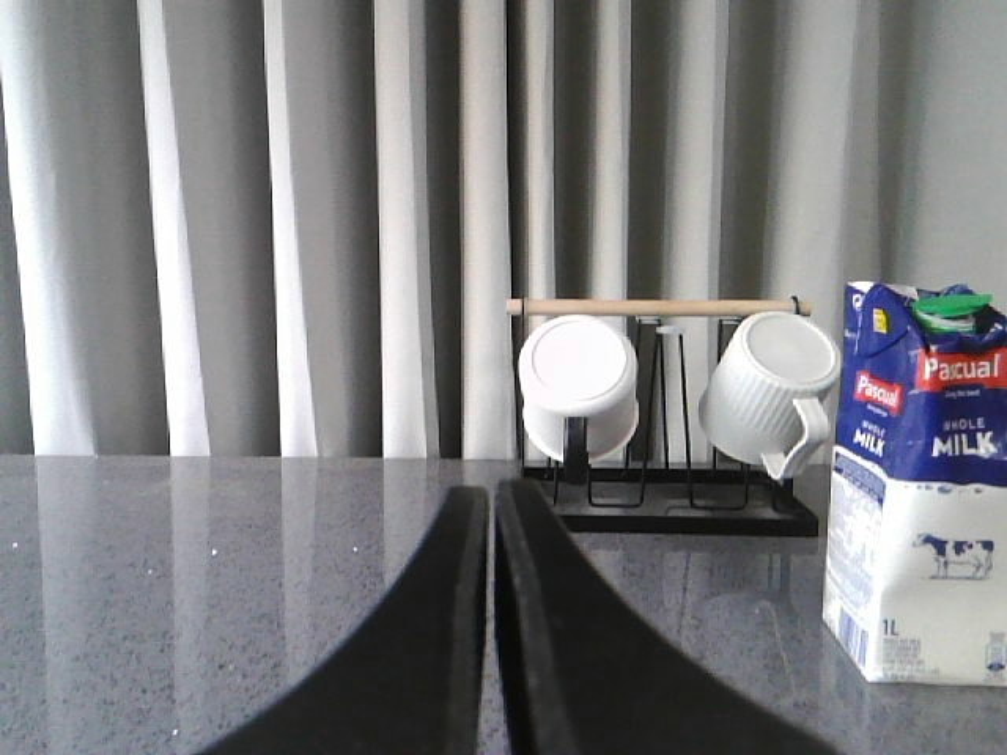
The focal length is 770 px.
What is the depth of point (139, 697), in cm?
38.4
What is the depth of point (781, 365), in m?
0.541
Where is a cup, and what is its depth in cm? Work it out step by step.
Position in the image: (763, 417)
Edges: (741, 460), (811, 325)
Size in pixels = √((811 - 741)² + (460 - 325)²) = 152 px
Actual size ≈ 11.5 cm
Depth = focal length · actual size / size in pixels = 770 · 11.5 / 152 = 58.3 cm
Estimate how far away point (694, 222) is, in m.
0.736
